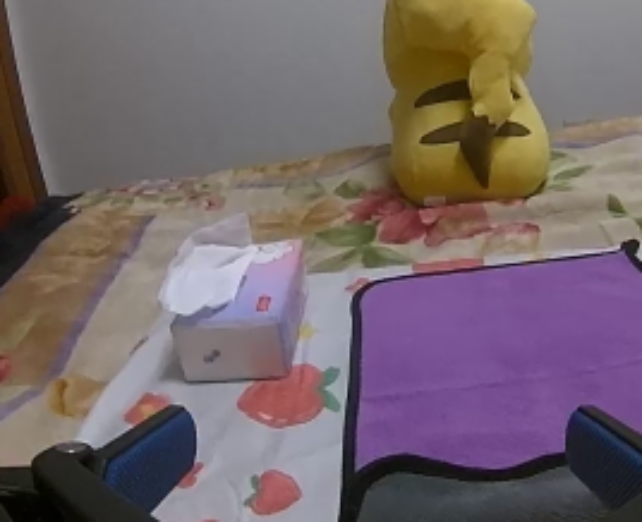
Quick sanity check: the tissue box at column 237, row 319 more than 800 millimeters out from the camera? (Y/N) N
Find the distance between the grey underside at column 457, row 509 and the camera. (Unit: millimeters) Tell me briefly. It's 277 millimeters away.
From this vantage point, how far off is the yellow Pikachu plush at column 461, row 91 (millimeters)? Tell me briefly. Somewhere near 746 millimeters.
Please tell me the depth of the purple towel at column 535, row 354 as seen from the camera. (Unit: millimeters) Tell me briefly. That's 419 millimeters.
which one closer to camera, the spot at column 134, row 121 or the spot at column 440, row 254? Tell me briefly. The closer one is the spot at column 440, row 254.
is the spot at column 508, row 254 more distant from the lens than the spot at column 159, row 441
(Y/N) Y
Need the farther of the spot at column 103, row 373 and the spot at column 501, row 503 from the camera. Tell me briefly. The spot at column 103, row 373, by depth.
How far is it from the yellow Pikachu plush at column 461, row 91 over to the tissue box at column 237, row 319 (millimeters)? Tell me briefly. Straight line: 485 millimeters.
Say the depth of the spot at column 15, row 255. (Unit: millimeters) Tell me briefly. Looks like 757 millimeters.
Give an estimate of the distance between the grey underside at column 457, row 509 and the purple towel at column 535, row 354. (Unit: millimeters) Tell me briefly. Straight line: 180 millimeters.
